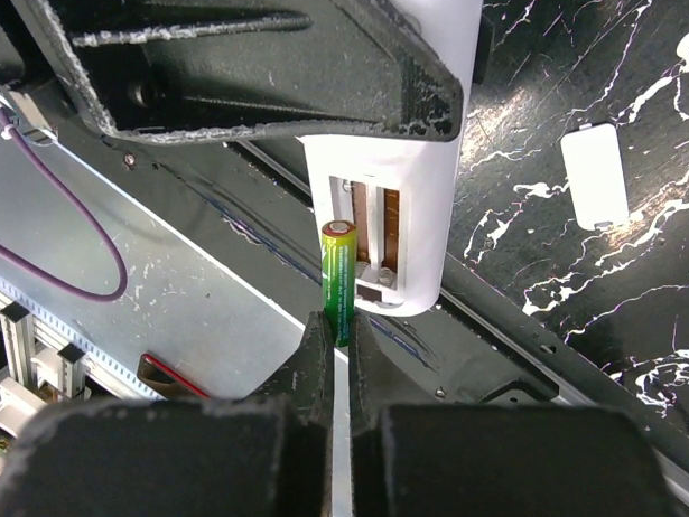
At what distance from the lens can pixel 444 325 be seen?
36.2 cm

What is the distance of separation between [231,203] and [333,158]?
0.279m

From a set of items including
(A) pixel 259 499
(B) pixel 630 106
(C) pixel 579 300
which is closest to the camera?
(A) pixel 259 499

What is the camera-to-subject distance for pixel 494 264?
1.028ft

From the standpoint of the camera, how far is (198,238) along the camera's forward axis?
419mm

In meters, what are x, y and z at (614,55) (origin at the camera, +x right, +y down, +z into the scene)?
(0.137, -0.103, 0.219)

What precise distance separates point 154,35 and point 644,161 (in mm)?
255

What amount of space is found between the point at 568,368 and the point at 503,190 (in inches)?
6.51

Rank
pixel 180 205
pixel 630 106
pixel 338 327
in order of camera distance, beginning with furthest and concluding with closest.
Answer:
pixel 180 205 > pixel 630 106 > pixel 338 327

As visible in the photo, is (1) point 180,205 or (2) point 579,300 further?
(1) point 180,205

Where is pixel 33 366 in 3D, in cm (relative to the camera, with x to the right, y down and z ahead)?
(-55.2, 19.2, 77.3)

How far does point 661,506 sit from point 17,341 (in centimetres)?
89.9

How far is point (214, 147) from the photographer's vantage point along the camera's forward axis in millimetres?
353

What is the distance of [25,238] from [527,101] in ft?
1.976

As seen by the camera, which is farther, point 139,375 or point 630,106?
point 139,375

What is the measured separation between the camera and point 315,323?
0.419 ft

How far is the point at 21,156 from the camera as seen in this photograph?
1.513 ft

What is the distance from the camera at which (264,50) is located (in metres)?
0.091

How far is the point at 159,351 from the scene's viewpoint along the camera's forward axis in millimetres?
584

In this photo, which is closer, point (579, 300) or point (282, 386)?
point (282, 386)

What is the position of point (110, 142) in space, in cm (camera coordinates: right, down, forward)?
(-20.9, -10.3, 39.3)

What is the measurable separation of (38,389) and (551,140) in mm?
957

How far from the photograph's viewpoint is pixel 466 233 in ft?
1.012
